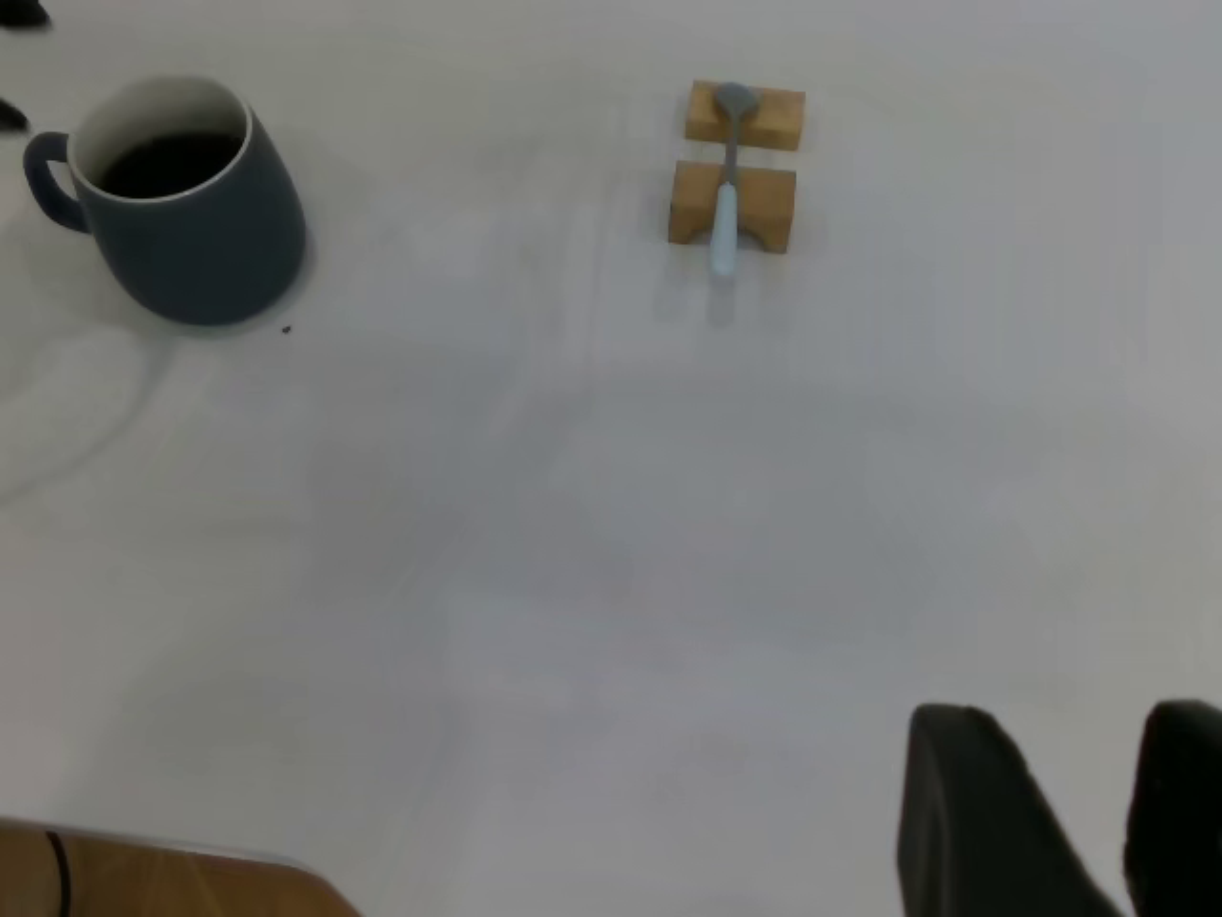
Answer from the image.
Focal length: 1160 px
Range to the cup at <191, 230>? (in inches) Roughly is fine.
20 in
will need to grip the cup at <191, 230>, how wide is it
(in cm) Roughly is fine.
9 cm
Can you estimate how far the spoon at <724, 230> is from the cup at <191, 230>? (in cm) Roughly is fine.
24 cm
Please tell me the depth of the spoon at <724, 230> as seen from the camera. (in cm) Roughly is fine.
55 cm
